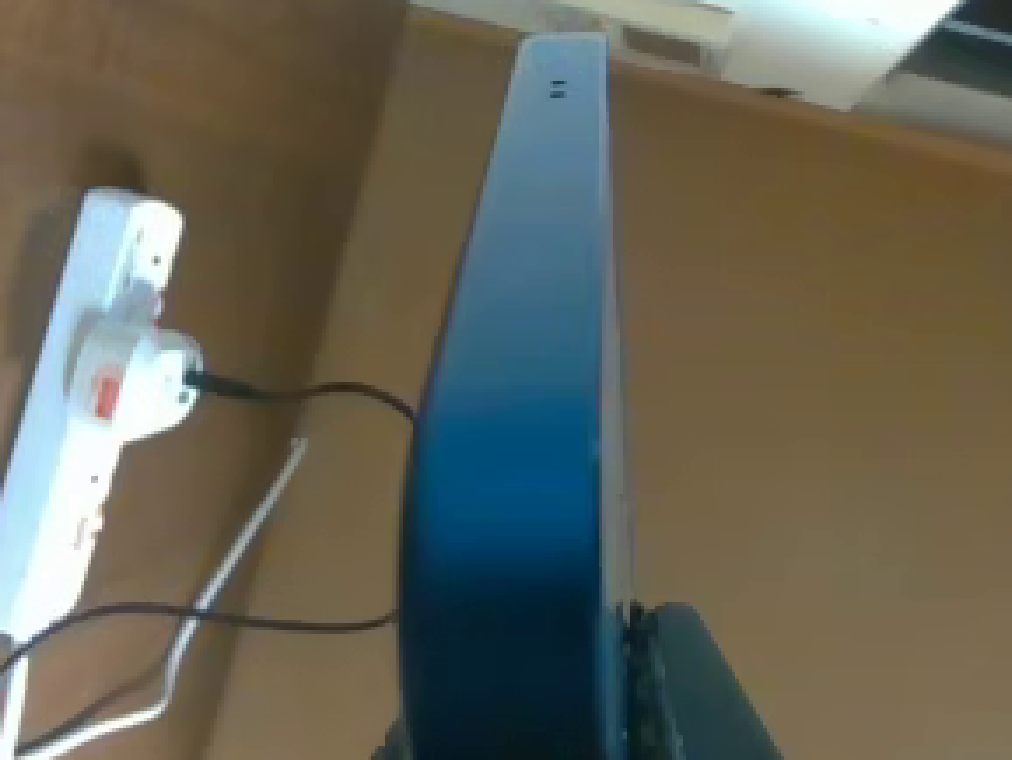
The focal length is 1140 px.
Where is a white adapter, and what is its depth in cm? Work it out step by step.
Pixel: (106, 397)
Opposite edges: (47, 625), (165, 203)
Size in the image = √((165 − 47)² + (625 − 203)²) = 438 px
Physical size ≈ 20.7 cm
Distance from the camera = focal length × physical size ÷ size in the image = 1140 × 20.7 ÷ 438 = 53.9 cm
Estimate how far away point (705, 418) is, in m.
0.892
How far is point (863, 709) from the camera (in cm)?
86.6
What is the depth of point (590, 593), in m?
0.064
